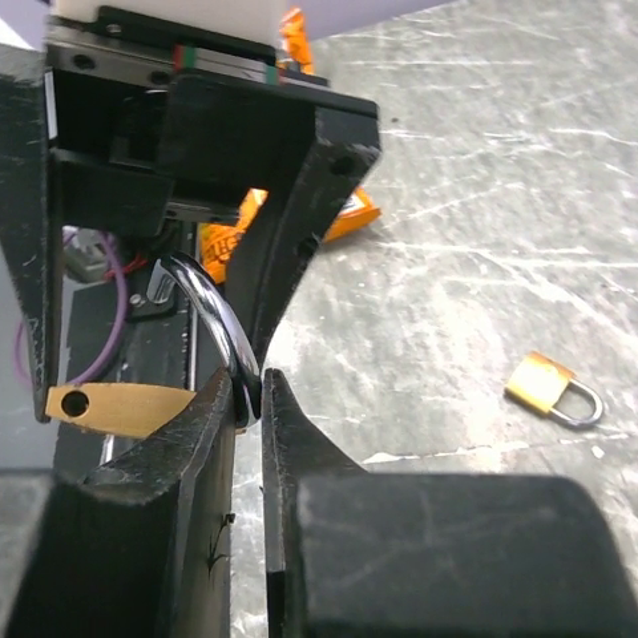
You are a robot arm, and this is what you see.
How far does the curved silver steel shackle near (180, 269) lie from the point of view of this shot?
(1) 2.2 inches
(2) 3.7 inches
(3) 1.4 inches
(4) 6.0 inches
4
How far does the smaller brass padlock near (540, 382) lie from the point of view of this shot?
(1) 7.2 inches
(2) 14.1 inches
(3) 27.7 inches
2
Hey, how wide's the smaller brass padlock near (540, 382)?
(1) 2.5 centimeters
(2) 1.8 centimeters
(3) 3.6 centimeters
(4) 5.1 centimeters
3
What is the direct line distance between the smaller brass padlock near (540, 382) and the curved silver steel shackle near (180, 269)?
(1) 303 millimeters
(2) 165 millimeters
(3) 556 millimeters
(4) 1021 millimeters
1
